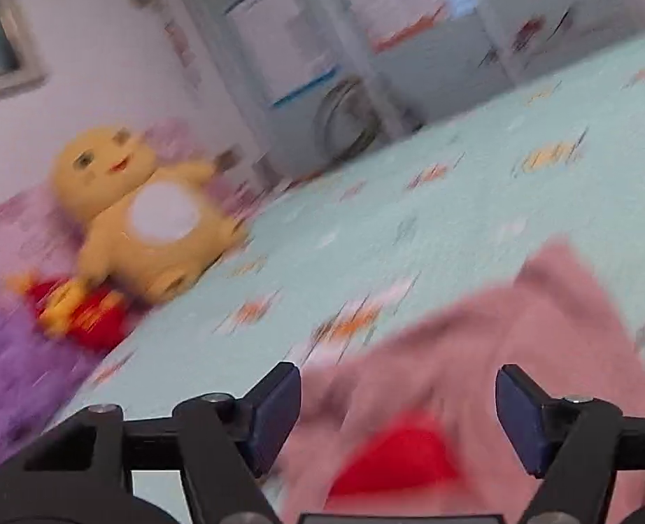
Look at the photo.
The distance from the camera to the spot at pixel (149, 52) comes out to 2.28 meters.
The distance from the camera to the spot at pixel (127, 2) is 2.22 meters.
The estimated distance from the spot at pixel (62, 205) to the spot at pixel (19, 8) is 0.97 meters.
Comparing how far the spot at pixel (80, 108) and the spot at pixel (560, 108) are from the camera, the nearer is the spot at pixel (560, 108).
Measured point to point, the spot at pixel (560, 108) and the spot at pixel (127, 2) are 2.13 meters apart.
